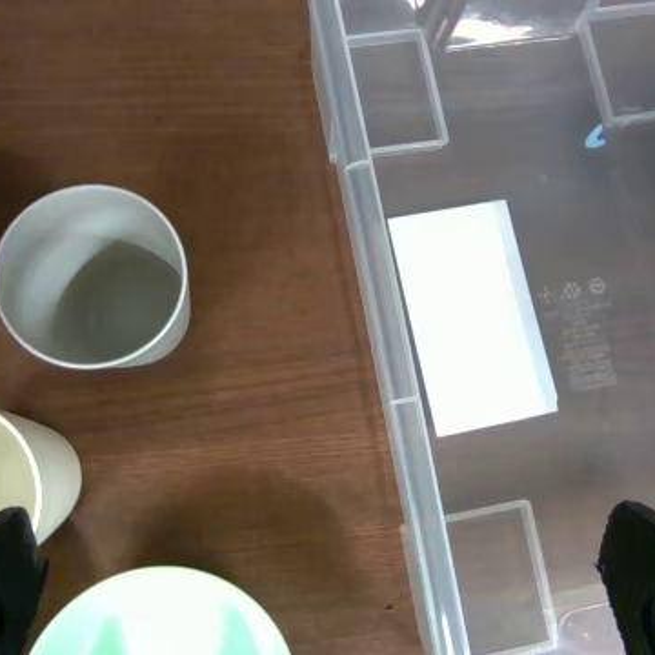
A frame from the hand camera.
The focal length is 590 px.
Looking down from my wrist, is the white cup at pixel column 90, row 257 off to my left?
Yes
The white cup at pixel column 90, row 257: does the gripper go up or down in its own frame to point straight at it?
Down.
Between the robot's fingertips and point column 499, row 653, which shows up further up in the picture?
The robot's fingertips.
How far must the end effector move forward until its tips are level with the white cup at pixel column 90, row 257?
21.3 cm.
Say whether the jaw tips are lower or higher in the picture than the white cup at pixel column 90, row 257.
Lower.
